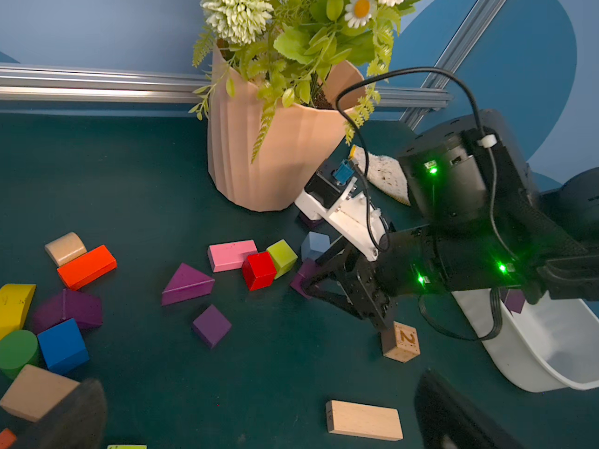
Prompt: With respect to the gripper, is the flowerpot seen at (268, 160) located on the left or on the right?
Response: right

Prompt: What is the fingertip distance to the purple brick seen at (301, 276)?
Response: approximately 0.279 m

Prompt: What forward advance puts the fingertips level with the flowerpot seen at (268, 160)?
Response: approximately 0.292 m

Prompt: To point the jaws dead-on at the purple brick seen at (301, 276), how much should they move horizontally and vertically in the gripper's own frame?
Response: 0.051 m right, 0.149 m down

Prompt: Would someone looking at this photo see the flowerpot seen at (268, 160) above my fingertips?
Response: yes

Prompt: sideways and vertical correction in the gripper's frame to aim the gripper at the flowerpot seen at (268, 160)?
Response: 0.012 m right, 0.039 m down

